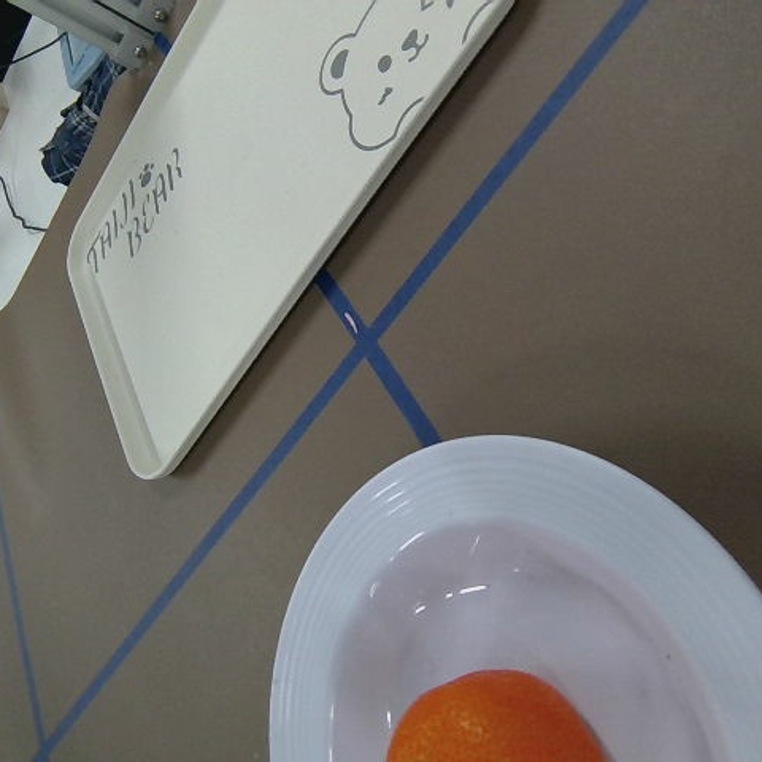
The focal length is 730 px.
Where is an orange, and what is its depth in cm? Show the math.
Pixel: (491, 715)
Endpoints: (404, 715), (578, 715)
Size in pixels = 578 - 404 = 174 px
Real size ≈ 5.8 cm
Distance = focal length · real size / size in pixels = 730 · 5.8 / 174 = 24.3 cm
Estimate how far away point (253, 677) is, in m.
0.382
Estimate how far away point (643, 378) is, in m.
0.265
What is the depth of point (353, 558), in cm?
29.9
